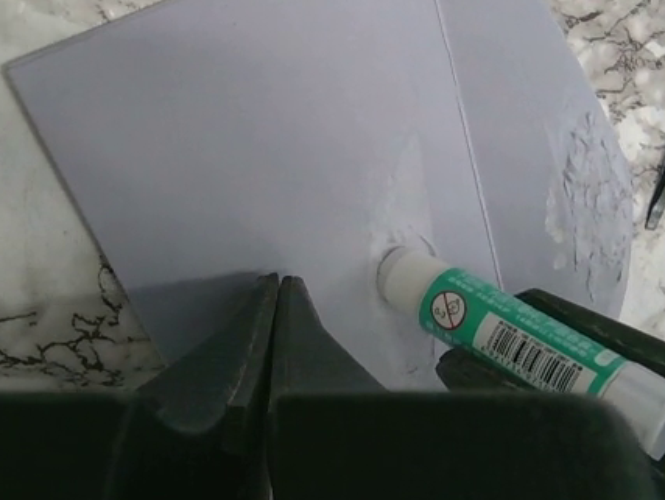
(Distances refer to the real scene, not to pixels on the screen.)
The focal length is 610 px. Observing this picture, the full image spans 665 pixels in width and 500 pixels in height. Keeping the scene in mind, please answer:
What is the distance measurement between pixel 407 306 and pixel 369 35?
73 millimetres

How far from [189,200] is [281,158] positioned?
26 mm

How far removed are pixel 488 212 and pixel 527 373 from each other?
0.226ft

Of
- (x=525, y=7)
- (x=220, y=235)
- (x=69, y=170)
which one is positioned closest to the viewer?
(x=69, y=170)

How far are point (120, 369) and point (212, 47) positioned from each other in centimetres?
7.4

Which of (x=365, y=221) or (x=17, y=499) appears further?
(x=365, y=221)

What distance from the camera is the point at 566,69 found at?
0.21 metres

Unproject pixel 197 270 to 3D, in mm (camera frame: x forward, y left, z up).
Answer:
(141, 31, -5)

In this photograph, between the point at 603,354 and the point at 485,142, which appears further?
the point at 485,142

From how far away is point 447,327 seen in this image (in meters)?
0.16

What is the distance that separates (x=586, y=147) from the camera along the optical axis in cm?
22.5

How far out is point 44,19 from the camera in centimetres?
10.9

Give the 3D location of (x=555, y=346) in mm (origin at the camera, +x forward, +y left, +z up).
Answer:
(141, -50, -22)

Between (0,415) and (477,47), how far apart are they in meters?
0.17

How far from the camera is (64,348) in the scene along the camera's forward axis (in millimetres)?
127

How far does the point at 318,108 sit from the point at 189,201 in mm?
41

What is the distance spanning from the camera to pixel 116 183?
12.5 cm

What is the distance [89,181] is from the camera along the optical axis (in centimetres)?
12.1

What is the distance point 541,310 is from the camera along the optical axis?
16.1 cm

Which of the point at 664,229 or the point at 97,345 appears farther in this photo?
the point at 664,229

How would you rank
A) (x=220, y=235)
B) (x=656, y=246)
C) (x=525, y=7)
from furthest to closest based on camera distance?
(x=656, y=246)
(x=525, y=7)
(x=220, y=235)

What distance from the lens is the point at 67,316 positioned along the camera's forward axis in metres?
0.13

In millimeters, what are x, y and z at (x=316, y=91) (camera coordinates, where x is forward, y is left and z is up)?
(150, 4, 40)
